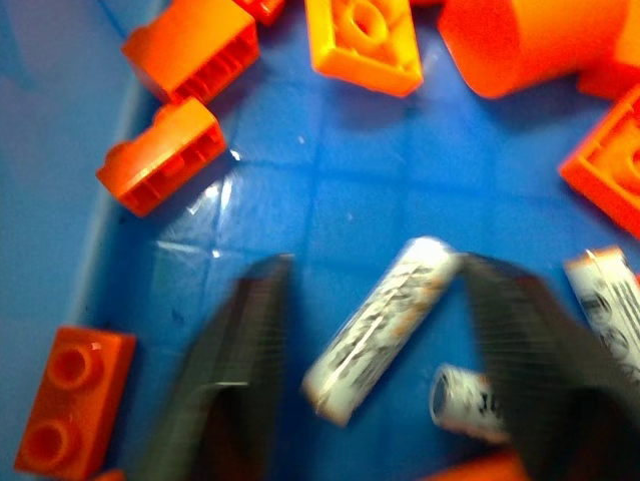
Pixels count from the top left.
d(the surface at [129, 269], the surface at [324, 230]) ... 54 millimetres
estimated depth of the surface at [387, 243] ... 112 millimetres
camera range to the surface at [129, 269] ... 105 millimetres
how much farther the surface at [324, 230] is than the surface at [49, 387] ... 26 millimetres
the surface at [379, 264] camera depth ... 110 millimetres
sensor-to-surface at [153, 69] distance ... 104 millimetres
